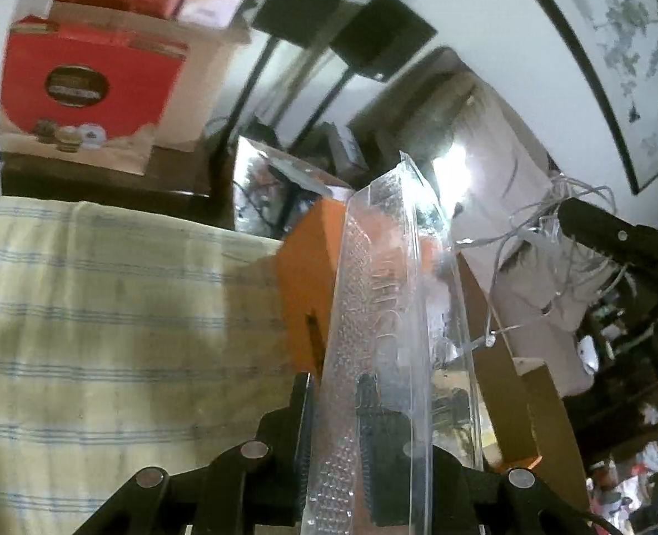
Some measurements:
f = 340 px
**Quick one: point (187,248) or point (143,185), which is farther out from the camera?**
point (143,185)

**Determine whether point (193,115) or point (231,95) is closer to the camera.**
point (193,115)

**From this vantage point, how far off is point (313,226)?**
30.5 centimetres

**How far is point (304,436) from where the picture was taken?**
8.3 centimetres

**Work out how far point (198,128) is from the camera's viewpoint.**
60.1 centimetres

